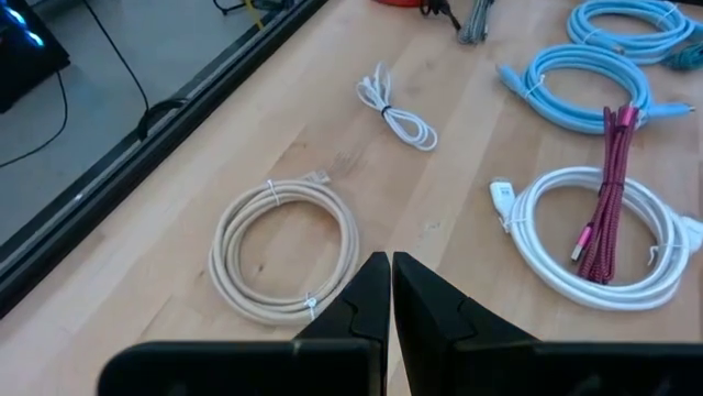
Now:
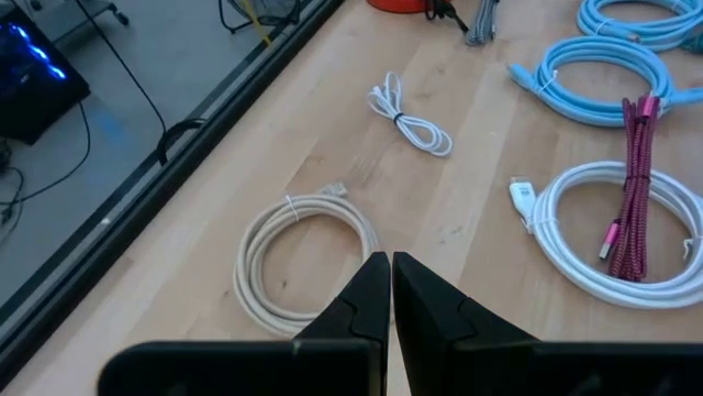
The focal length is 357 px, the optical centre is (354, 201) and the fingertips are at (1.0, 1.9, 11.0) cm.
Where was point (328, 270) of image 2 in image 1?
[307, 255]
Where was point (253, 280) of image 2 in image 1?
[230, 264]
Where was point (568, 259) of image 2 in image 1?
[541, 258]
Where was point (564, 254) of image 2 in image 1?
[538, 254]
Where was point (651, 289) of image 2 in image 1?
[617, 292]
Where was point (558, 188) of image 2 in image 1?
[537, 190]
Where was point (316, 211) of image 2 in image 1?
[298, 197]
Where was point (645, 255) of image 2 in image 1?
[613, 259]
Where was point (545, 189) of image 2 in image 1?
[524, 190]
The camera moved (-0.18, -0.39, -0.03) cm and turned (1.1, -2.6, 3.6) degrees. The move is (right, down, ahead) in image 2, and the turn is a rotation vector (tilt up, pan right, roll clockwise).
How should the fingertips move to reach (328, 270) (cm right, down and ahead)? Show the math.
In image 1: (307, 255)
Lens distortion: small
With the camera's turn undone = (307, 255) rotated by (-1.1, 2.6, -3.6) degrees = (327, 264)
Shift in y = 264 - 270 = -6 px, too small to triangulate
Depth by eye ≈ 31.0 cm
Right of the camera = (x - centre x) × depth / focal length = (328 - 354) × 31.0 / 357 = -2.3 cm
Down from the camera = (y - centre y) × depth / focal length = (270 - 201) × 31.0 / 357 = 6.0 cm
Offset = (right, down, depth) - fingertips = (-2.3, 6.0, 31.0) - (1.0, 1.9, 11.0) = (-3.3, 4.1, 20.0) cm
If I closed now, would that point be between the fingertips? no
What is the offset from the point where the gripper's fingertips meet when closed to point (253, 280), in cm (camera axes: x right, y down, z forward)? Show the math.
In image 1: (230, 264)
Lens distortion: small
With the camera's turn undone = (230, 264) rotated by (-1.1, 2.6, -3.6) degrees = (252, 277)
Shift in y = 277 - 280 = -3 px, too small to triangulate
Depth by eye ≈ 31.0 cm
Right of the camera = (x - centre x) × depth / focal length = (253 - 354) × 31.0 / 357 = -8.8 cm
Down from the camera = (y - centre y) × depth / focal length = (280 - 201) × 31.0 / 357 = 6.9 cm
Offset = (right, down, depth) - fingertips = (-8.8, 6.9, 31.0) - (1.0, 1.9, 11.0) = (-9.8, 5.0, 20.0) cm
If I closed now, would that point be between the fingertips? no
